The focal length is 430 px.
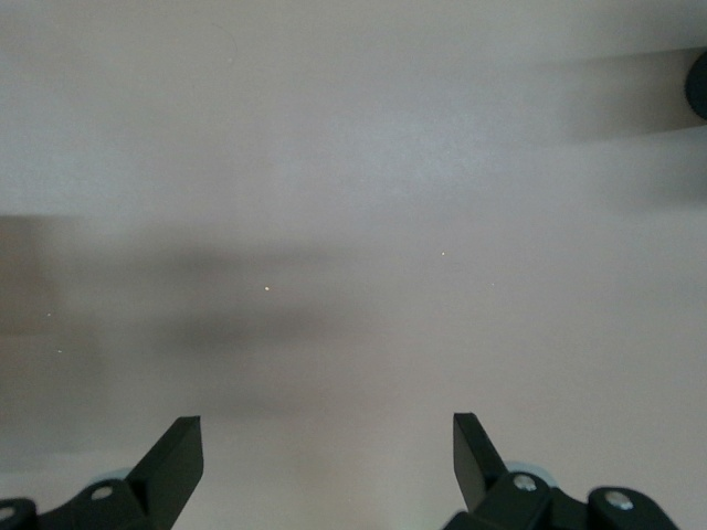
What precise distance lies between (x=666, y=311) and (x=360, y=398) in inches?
17.74

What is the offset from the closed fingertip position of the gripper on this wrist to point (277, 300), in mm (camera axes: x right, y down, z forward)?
(-98, -12, 432)

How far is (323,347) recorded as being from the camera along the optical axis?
0.608 m

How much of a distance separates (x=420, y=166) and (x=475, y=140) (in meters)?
0.079

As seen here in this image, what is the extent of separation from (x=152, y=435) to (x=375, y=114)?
0.562 metres

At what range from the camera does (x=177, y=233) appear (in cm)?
57.9

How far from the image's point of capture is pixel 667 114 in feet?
1.806

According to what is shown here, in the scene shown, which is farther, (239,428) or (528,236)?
(239,428)

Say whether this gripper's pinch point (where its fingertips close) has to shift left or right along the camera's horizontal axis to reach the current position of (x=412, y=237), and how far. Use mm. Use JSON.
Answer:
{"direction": "right", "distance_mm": 87}

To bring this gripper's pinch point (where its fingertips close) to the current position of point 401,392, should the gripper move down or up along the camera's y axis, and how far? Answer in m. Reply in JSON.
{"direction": "down", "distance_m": 0.123}

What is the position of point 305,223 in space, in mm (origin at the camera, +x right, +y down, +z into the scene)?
(-69, -58, 577)

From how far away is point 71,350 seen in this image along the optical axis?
23.98 inches

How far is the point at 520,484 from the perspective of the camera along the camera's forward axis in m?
0.103

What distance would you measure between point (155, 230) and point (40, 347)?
0.247 m

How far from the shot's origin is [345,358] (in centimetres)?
61.1

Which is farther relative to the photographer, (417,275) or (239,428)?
(239,428)

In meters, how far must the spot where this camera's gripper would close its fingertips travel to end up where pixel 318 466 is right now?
0.537

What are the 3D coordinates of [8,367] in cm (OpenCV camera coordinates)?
(-50.4, 14.6, 61.3)

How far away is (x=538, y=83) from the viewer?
1.786 feet

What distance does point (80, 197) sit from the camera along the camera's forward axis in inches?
22.45

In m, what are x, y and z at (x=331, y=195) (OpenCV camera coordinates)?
(-0.032, -0.094, 0.570)

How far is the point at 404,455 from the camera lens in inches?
25.11

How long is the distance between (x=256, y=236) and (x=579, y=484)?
1.992 feet

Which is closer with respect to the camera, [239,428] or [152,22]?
[152,22]

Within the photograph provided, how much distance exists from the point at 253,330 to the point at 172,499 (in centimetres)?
48.6
